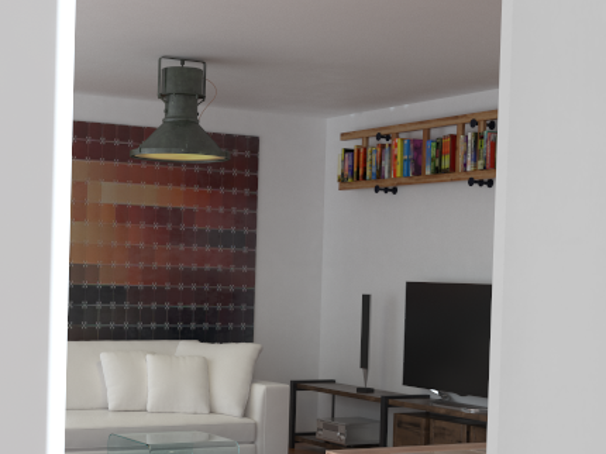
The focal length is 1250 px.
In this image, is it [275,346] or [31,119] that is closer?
[31,119]

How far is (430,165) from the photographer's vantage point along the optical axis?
838cm

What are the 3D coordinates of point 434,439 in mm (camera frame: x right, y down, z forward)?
(835, 1349, 7977)

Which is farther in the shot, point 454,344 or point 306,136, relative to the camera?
point 306,136

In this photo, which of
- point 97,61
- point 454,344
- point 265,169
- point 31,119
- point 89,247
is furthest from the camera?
point 265,169

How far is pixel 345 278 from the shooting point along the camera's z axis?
9.44m

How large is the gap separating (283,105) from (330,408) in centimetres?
233

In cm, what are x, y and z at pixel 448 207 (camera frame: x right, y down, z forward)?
(96, -12, 847)

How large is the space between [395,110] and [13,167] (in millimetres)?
7879

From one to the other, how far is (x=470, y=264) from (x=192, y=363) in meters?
1.93

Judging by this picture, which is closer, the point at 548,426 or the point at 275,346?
the point at 548,426

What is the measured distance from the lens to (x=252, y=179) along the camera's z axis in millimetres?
9384

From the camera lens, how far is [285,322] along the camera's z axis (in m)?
9.53

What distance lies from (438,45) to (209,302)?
3.22 meters

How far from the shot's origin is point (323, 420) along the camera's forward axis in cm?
893

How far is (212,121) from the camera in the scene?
9.22 meters

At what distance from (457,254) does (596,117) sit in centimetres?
783

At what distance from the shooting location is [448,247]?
8.45 meters

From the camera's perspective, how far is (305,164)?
9.65m

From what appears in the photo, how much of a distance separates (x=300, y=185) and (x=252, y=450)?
2.59 metres

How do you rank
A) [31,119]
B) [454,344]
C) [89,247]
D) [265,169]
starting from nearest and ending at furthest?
[31,119] → [454,344] → [89,247] → [265,169]

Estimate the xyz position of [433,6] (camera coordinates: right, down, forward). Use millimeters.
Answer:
(574, -978, 5721)

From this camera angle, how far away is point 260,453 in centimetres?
773
